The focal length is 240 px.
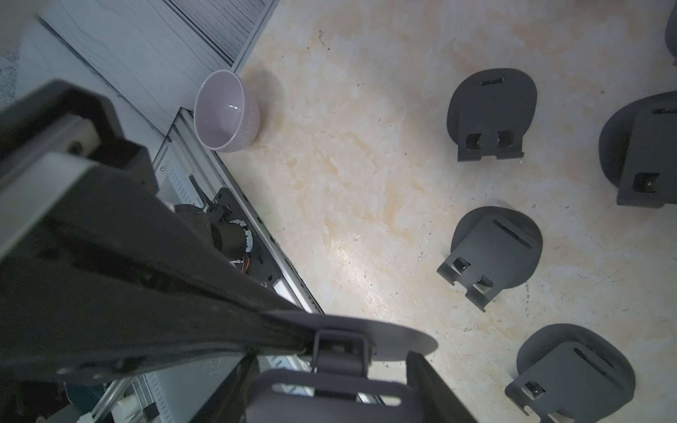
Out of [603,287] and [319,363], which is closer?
[319,363]

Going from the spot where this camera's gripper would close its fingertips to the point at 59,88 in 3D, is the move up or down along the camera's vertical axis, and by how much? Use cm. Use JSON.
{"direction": "up", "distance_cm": 8.8}

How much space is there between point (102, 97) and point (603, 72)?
369 millimetres

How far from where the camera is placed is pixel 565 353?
0.737 feet

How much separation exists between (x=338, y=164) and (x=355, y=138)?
4.1cm

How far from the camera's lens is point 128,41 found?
0.484 metres

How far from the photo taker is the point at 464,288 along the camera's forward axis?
0.276 meters

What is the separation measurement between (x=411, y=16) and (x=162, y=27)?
1.537 ft

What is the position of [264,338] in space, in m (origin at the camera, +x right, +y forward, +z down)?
(-0.023, 0.078, 0.035)

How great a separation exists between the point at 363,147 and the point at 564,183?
0.720 ft

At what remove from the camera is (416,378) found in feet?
0.261

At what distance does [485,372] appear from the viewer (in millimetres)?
268

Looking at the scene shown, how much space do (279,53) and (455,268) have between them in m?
0.403

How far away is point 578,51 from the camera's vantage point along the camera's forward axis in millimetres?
228

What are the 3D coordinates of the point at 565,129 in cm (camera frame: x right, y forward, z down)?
(22.8, 23.4, -8.8)

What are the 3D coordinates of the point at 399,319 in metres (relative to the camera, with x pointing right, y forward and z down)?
(0.086, 0.311, 0.116)

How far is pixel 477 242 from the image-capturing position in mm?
253

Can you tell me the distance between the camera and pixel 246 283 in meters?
0.074

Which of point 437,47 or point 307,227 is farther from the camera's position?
point 307,227

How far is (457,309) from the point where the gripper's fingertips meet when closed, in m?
0.239

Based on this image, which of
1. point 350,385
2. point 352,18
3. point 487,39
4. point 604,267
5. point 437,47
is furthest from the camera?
point 352,18

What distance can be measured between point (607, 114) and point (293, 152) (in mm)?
359

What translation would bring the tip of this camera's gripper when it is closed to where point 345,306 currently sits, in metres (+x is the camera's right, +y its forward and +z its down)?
(0.017, 0.251, 0.061)

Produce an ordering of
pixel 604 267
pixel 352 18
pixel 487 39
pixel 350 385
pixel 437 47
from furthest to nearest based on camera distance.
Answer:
1. pixel 352 18
2. pixel 437 47
3. pixel 487 39
4. pixel 604 267
5. pixel 350 385

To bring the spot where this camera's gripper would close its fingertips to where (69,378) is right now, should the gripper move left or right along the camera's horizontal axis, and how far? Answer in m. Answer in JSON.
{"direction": "left", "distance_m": 0.077}

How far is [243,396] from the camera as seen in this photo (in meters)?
0.074

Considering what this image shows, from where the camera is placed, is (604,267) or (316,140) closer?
(604,267)
